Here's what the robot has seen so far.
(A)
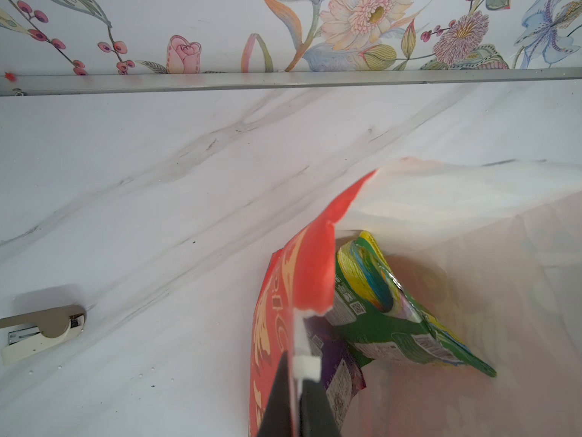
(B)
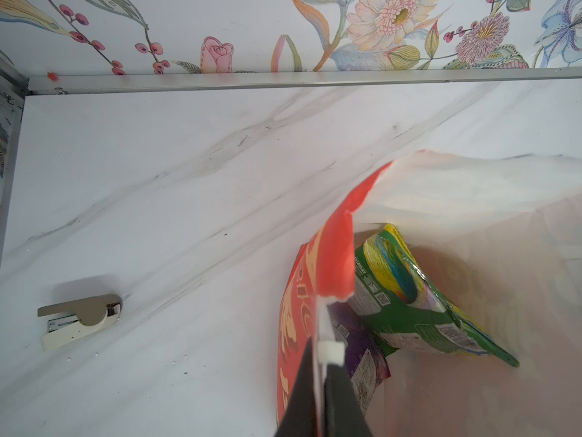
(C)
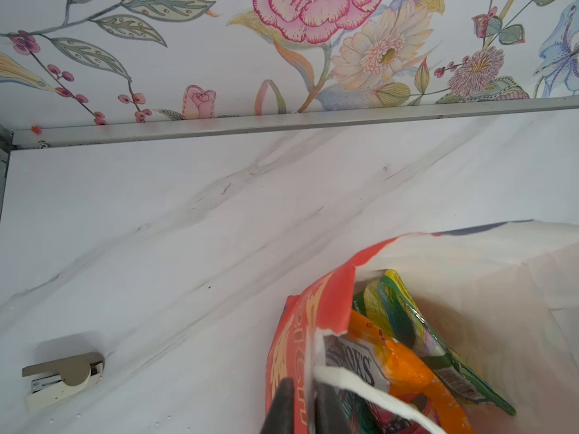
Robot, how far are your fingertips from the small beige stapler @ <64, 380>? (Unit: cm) 30.3
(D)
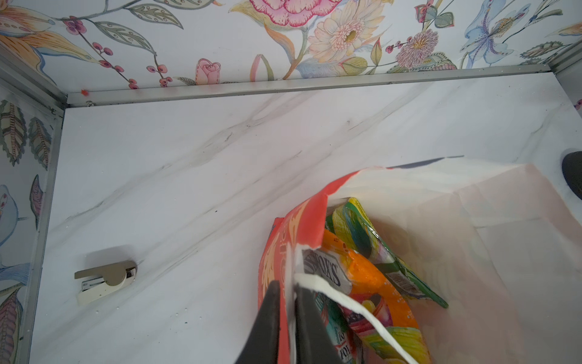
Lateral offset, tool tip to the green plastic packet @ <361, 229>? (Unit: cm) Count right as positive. 7.0
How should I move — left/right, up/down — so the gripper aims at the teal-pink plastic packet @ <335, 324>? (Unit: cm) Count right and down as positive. 4.7, 12.5
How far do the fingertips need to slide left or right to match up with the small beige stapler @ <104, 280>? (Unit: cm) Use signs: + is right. -23.7
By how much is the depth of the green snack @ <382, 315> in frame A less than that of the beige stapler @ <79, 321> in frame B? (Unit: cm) 6.5
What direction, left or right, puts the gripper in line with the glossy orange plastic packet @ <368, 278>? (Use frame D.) right
